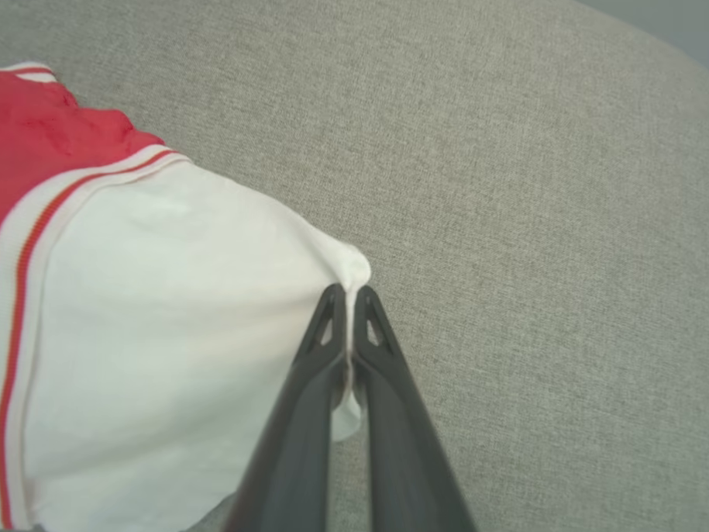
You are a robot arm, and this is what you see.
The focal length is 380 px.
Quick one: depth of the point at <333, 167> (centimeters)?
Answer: The point at <333, 167> sits about 17.4 cm away.
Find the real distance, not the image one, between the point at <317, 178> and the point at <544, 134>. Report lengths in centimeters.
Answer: Looks like 13.0 cm.
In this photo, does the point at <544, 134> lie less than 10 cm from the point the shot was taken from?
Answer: No.
